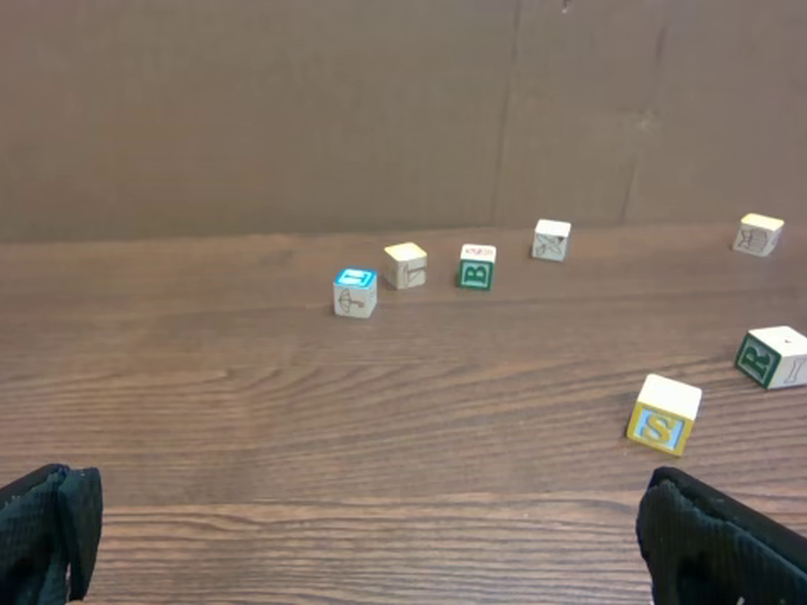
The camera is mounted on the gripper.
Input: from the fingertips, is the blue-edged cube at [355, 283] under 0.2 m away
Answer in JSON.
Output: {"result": false}
